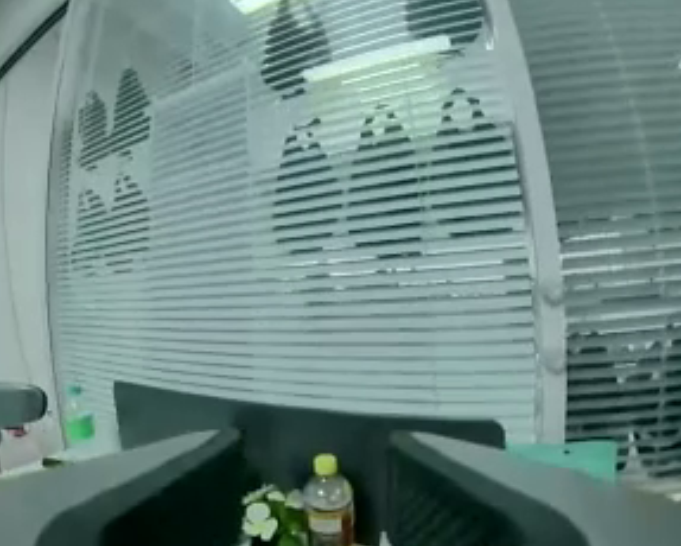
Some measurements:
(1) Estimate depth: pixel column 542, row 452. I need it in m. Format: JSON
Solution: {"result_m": 0.433}
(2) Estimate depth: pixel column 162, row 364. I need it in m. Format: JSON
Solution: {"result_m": 0.745}
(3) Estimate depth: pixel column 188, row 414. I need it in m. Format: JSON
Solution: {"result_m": 0.630}
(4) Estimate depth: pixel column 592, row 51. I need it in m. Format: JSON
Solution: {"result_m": 0.422}
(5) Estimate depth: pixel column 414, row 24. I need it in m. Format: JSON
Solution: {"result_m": 0.540}
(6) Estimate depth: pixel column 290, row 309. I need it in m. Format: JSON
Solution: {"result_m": 0.635}
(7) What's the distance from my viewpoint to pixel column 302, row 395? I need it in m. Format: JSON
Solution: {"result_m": 0.615}
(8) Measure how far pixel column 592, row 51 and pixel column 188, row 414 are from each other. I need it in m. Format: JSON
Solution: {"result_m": 0.925}
